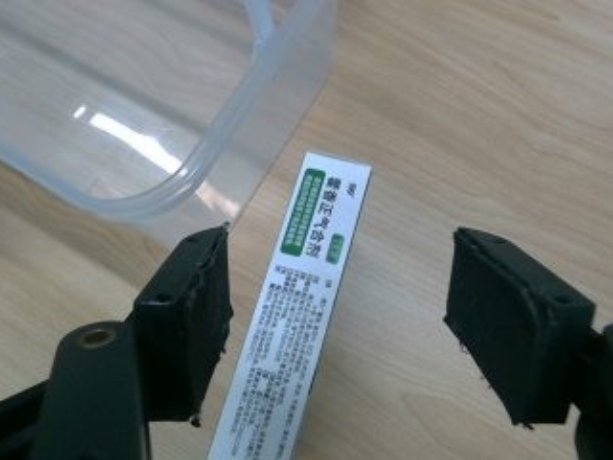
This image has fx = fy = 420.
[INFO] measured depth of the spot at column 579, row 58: 289 mm.
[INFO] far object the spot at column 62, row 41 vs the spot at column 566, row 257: The spot at column 62, row 41.
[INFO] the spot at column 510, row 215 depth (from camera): 258 mm.
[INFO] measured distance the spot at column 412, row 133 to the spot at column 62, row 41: 254 mm.
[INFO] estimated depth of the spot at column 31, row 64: 288 mm.
